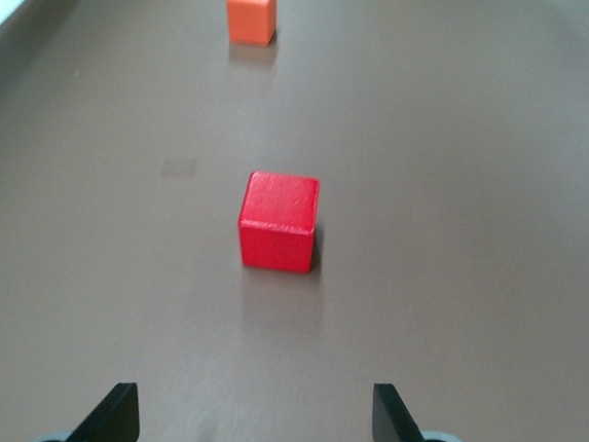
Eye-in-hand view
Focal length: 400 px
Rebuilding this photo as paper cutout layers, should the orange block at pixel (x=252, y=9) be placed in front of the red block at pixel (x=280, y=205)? no
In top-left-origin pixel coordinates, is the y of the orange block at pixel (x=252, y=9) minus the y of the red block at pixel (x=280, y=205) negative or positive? negative
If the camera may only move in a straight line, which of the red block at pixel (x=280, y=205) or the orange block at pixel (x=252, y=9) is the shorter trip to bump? the red block
